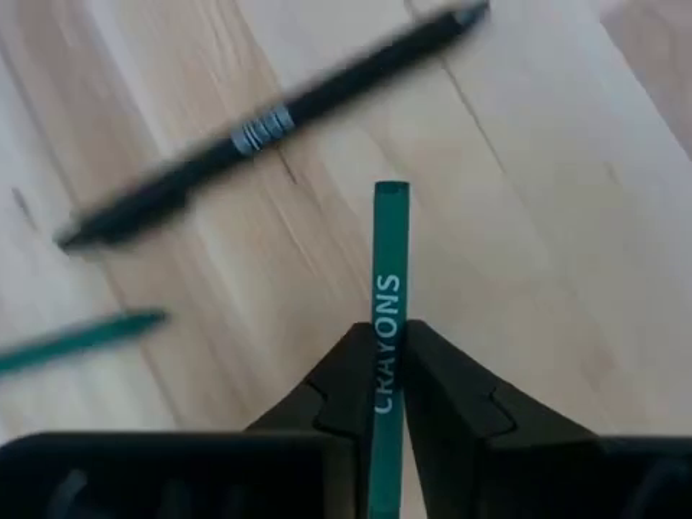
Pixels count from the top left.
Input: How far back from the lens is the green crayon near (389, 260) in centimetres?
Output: About 9.9cm
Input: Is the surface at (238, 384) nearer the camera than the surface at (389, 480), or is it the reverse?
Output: The surface at (389, 480)
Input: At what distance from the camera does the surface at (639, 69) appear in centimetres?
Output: About 12.9cm
